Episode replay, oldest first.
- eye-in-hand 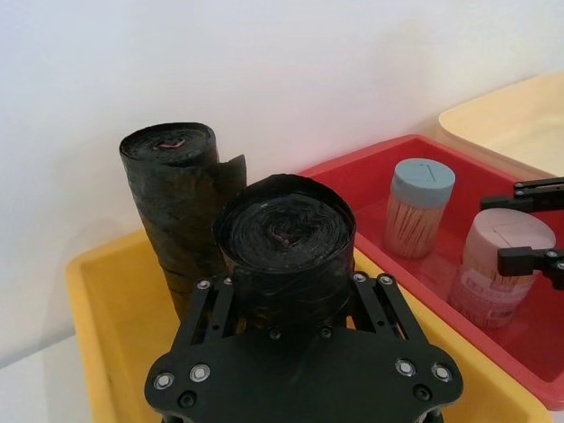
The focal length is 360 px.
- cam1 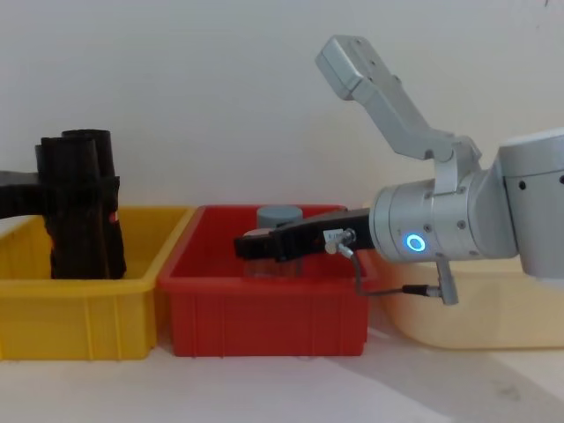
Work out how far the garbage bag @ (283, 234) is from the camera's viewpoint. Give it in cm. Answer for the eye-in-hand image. 12
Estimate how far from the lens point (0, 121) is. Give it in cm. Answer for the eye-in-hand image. 20
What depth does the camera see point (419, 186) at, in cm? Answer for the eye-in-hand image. 28
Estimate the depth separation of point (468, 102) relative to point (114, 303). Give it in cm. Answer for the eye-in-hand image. 17
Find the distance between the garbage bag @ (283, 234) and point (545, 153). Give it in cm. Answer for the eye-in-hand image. 51
